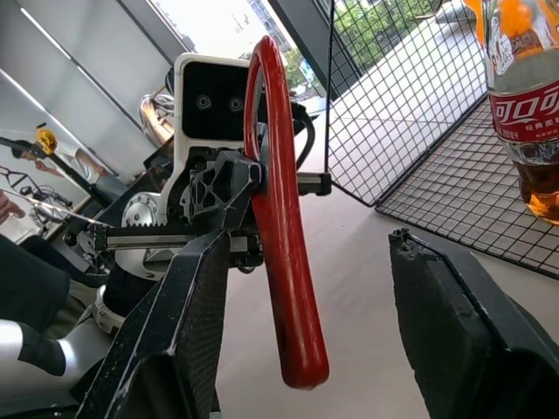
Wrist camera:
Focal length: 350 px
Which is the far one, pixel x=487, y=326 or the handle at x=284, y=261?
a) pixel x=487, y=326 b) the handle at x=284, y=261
b

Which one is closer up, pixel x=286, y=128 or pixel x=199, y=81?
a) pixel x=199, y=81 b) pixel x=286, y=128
b

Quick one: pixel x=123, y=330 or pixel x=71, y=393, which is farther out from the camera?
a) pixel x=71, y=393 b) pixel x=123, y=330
a

